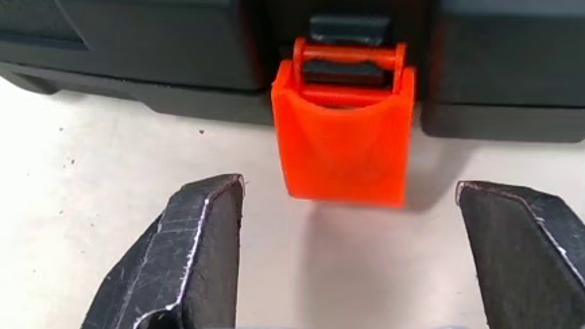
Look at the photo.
(1) Before I do anything, I need to know how wide the orange latch is. In centimetres, please.
Solution: ~2.5 centimeters
